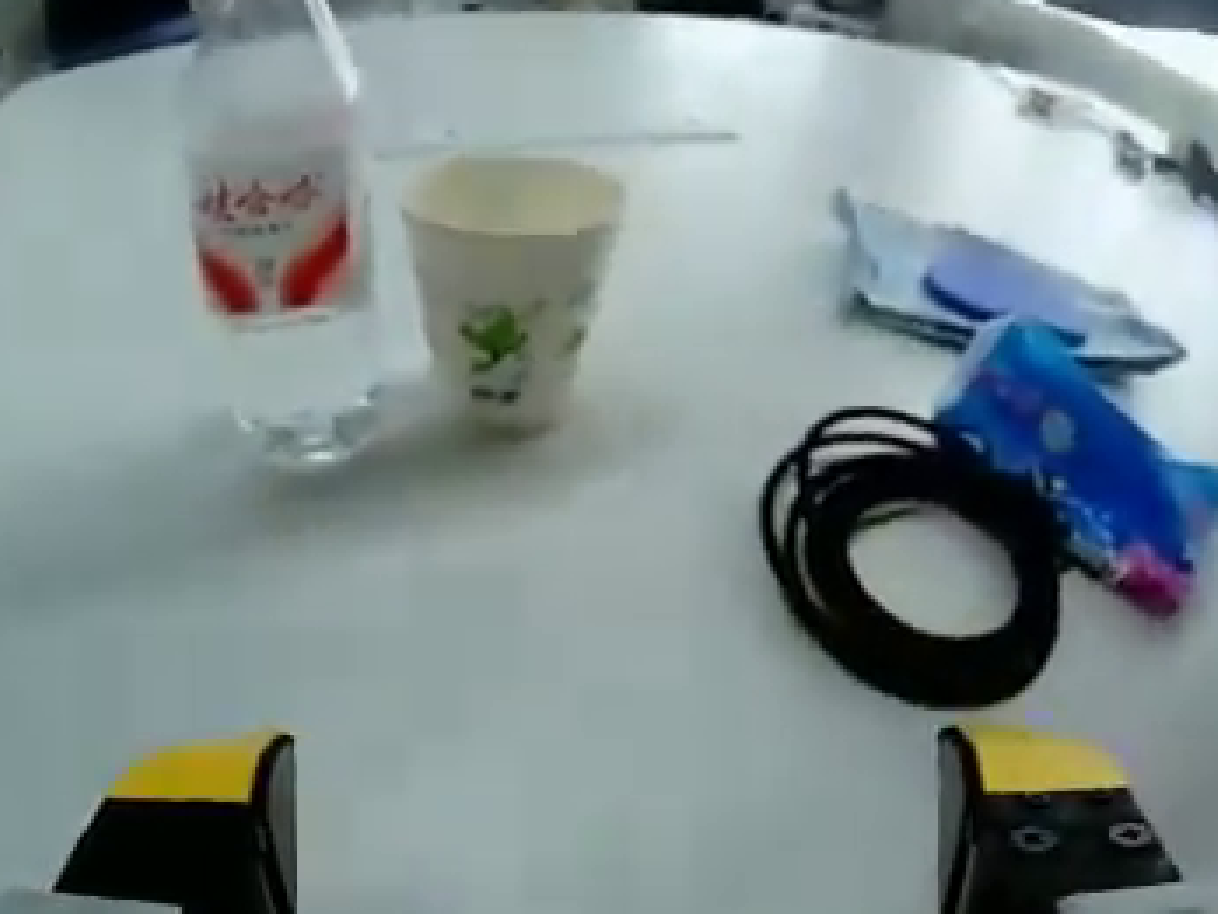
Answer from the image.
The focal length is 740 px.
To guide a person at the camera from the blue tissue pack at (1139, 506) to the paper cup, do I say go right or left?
left
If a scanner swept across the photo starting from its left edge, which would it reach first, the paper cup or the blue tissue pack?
the paper cup
